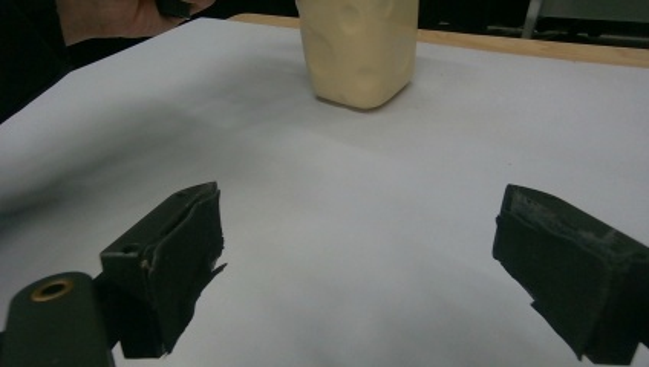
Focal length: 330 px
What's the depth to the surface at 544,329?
149 millimeters
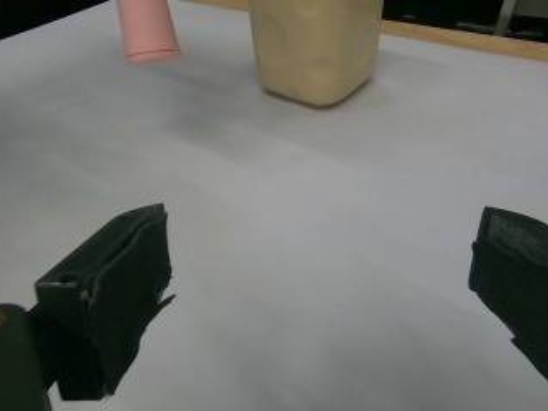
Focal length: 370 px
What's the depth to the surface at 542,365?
73 millimeters
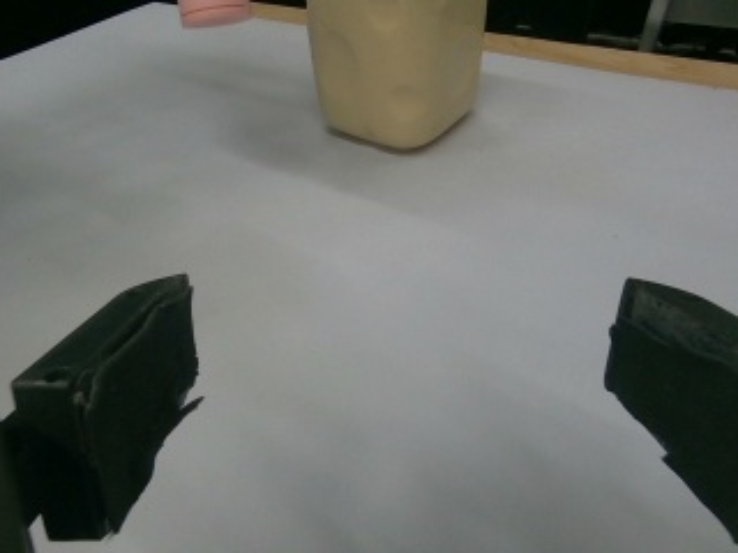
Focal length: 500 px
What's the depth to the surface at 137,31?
513 millimeters
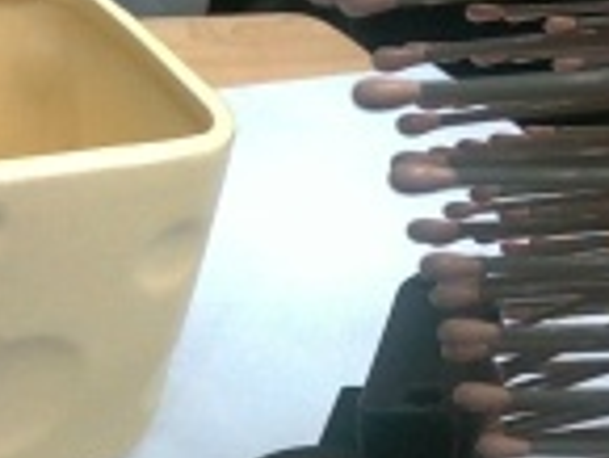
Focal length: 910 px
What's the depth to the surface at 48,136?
271 millimeters
